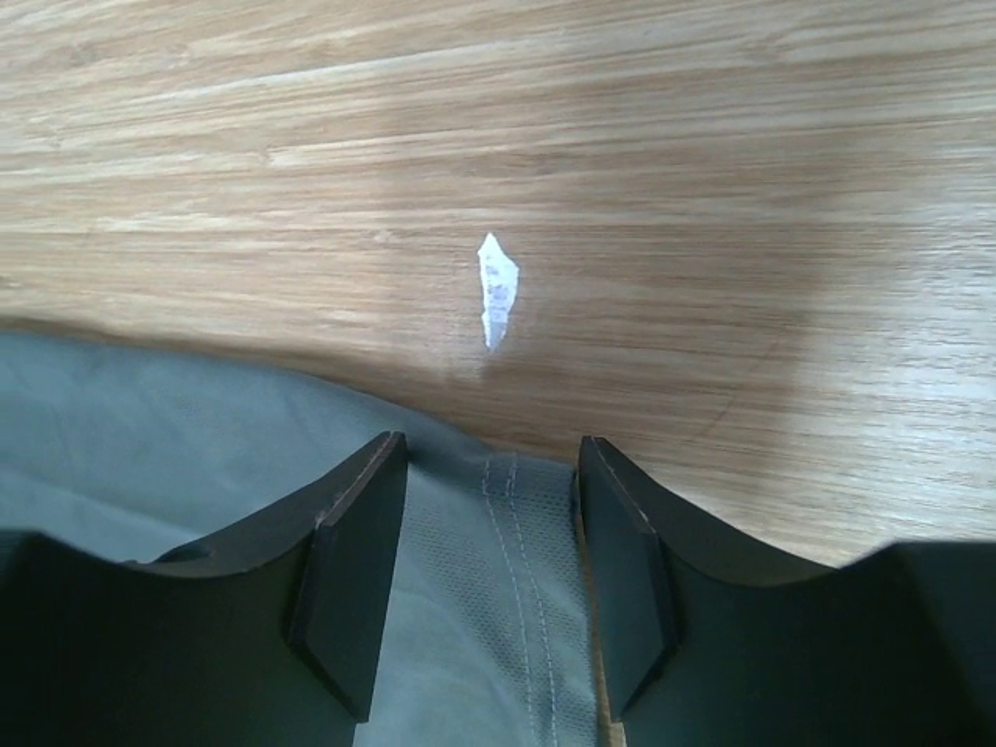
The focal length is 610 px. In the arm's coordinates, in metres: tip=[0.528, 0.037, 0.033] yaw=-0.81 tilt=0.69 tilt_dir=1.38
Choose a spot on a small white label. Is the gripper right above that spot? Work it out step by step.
Small white label: pixel (500, 273)
Where the gripper would land: (512, 426)
Offset right in the image: about -0.003 m
Offset up in the image: about 0.040 m
Image right, in the arm's axes = (cos(yaw), sin(yaw)) = (cos(-0.81), sin(-0.81)) = (0.689, -0.724)
Image up, in the arm's axes = (-sin(yaw), cos(yaw)) = (0.724, 0.689)
Move = offset right * image right + offset up * image up = -0.003 * (0.689, -0.724) + 0.040 * (0.724, 0.689) = (0.027, 0.030) m
New position = tip + move = (0.528, 0.037) + (0.027, 0.030) = (0.555, 0.067) m
Distance to move = sqrt(0.027^2 + 0.030^2) = 0.040 m
Lined up (within 0.02 m)? 0.040 >= 0.02, so no
